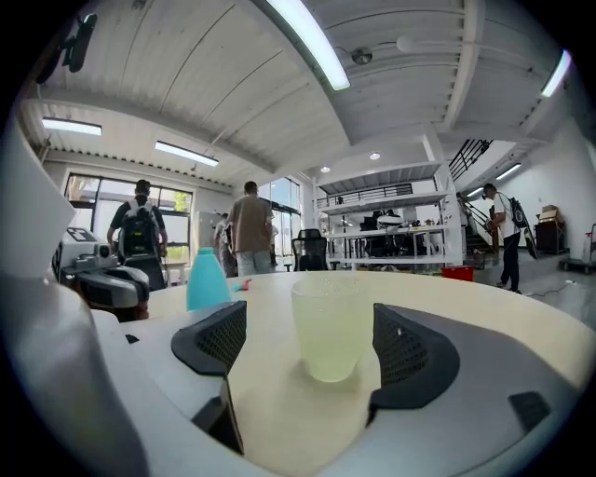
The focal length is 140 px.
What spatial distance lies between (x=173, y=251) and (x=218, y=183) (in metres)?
2.395

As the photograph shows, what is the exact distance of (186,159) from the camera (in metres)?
2.451

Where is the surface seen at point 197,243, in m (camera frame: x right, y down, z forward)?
(-2.609, 0.177, 2.976)

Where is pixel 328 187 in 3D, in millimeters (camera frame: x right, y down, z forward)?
(421, -845, 2340)

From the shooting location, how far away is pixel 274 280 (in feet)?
1.829

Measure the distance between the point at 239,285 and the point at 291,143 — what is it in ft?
9.560

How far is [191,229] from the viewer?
3.406 metres

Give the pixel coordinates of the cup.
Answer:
(327, 317)

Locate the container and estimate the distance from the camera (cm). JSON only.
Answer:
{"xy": [207, 279], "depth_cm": 18.3}

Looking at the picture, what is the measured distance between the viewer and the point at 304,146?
8.630 ft

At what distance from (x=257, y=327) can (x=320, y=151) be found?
3186 millimetres

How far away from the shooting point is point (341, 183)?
2138 mm

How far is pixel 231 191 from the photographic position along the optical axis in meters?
4.247

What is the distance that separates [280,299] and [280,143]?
2954mm

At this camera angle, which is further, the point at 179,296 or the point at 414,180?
the point at 414,180

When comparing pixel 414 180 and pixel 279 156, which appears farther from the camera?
pixel 279 156

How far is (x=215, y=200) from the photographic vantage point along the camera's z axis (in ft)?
12.727

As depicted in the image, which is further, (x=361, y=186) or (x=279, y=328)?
(x=361, y=186)

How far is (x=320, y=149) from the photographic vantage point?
2687 millimetres
